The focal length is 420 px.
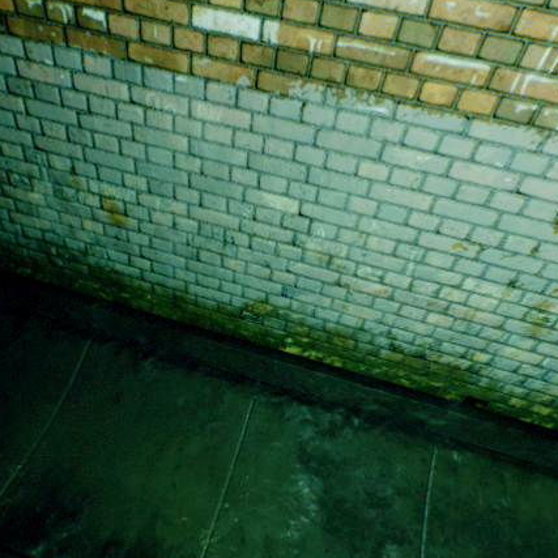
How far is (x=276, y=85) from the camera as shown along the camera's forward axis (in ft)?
6.44

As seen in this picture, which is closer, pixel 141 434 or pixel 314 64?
pixel 314 64

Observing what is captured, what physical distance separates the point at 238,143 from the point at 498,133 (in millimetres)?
1160

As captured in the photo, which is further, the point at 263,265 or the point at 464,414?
the point at 464,414

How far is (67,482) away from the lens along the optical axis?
240 cm

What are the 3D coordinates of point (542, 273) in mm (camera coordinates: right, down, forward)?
(1316, -12, 2173)

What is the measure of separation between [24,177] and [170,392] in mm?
1640

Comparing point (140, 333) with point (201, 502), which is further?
point (140, 333)

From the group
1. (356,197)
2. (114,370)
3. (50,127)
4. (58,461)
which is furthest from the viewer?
(114,370)

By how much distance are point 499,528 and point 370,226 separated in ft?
6.73

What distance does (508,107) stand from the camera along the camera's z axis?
5.96 ft

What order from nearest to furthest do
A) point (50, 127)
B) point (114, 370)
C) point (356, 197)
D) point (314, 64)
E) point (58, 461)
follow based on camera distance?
point (314, 64) → point (356, 197) → point (50, 127) → point (58, 461) → point (114, 370)

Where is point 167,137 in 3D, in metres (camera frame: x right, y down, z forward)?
(-0.58, -0.71, 2.21)

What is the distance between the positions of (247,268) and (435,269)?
1.06 metres

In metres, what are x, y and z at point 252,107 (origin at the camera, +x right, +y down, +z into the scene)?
(-0.13, -0.79, 2.04)

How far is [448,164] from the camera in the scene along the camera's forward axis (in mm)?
1988

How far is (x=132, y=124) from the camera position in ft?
7.26

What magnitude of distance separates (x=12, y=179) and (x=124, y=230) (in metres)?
0.75

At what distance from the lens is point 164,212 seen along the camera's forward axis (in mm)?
2466

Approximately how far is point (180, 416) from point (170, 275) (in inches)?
37.8

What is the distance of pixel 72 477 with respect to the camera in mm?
2429

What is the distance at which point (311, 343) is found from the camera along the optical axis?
9.09ft

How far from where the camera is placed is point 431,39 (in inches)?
68.7
